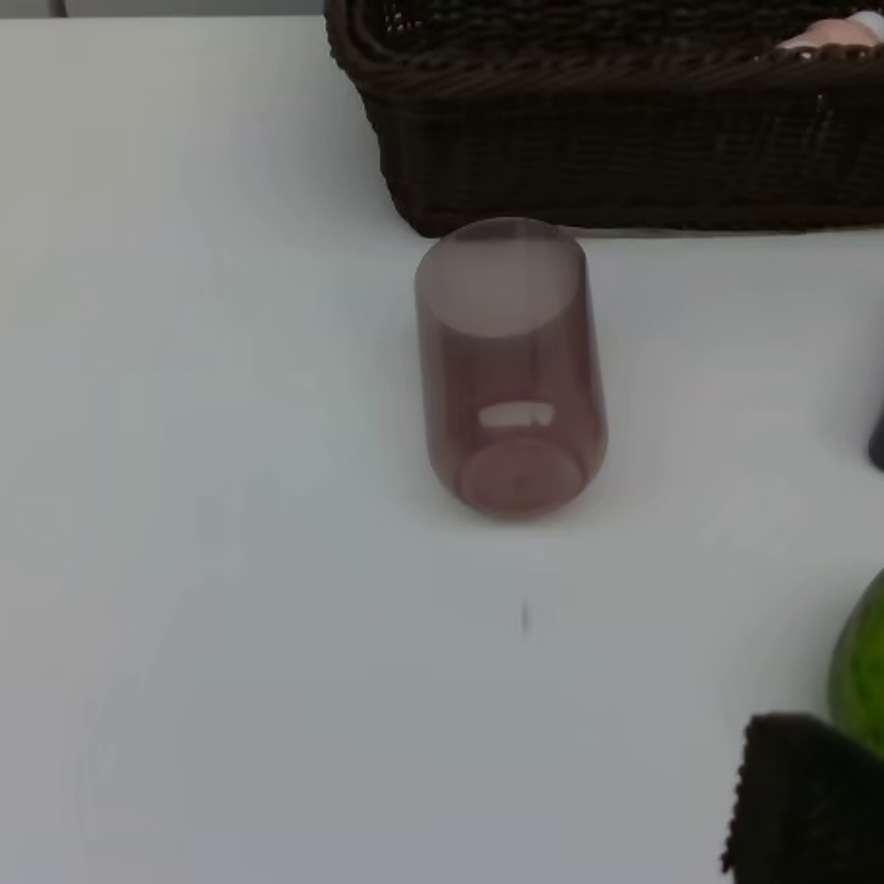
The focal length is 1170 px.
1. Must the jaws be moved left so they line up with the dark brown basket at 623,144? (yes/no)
no
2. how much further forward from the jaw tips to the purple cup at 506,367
Around 277 millimeters to go.
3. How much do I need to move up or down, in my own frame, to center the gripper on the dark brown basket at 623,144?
Looks like 13 millimeters up.
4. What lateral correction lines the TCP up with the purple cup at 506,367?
From here, 61 millimeters to the right.
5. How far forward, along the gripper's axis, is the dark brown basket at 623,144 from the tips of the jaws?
Still 367 millimeters.
